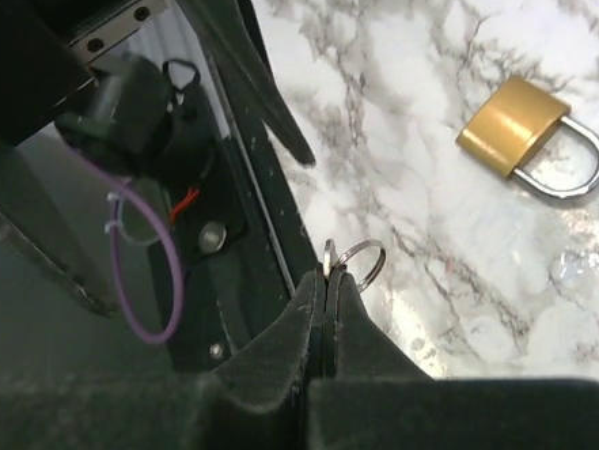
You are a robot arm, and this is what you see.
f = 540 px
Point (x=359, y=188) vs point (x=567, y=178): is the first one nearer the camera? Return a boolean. False
